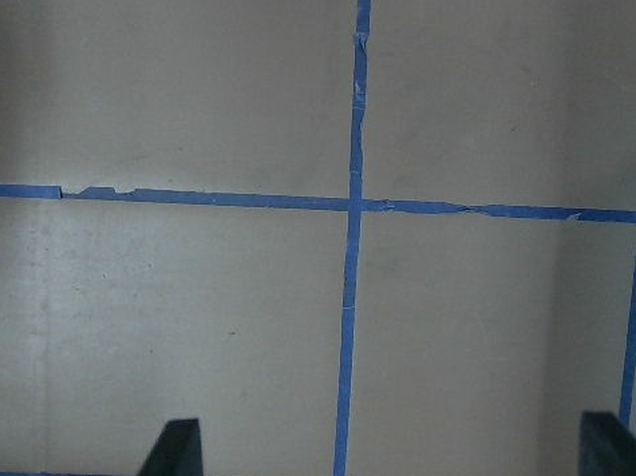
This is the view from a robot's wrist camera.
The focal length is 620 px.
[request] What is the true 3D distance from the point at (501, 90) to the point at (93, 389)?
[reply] about 41.1 cm
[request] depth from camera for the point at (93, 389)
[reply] about 52.4 cm
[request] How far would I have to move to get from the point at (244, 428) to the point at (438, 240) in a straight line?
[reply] about 22.4 cm
